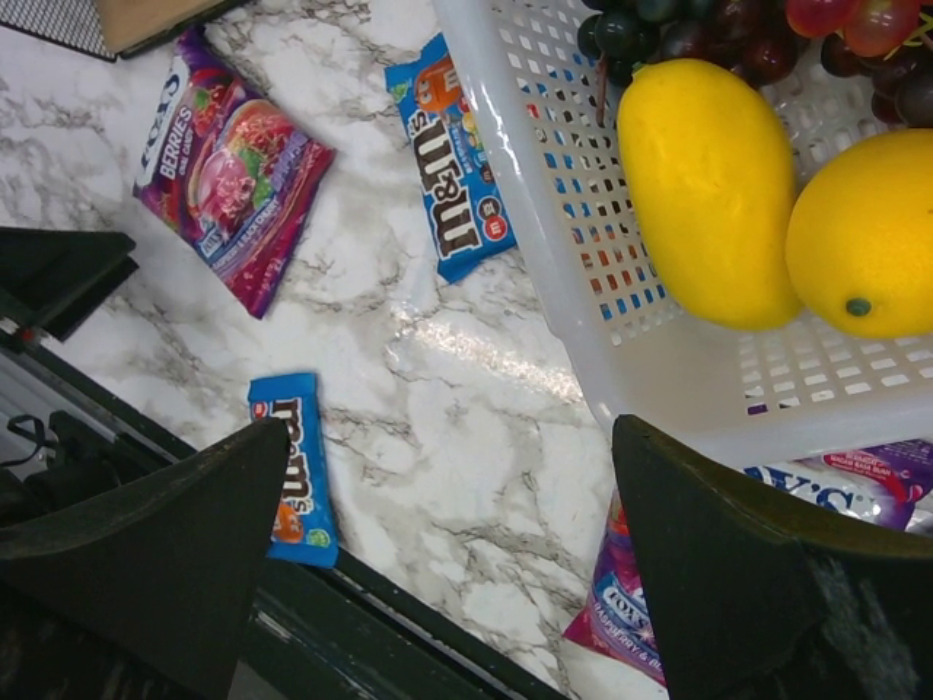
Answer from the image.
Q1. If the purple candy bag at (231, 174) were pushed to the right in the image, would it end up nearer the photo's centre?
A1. yes

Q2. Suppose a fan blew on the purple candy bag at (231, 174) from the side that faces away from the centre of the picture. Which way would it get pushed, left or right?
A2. right

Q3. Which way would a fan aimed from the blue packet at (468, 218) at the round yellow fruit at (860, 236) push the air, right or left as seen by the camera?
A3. right

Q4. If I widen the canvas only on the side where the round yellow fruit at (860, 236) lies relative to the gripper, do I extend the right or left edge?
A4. right

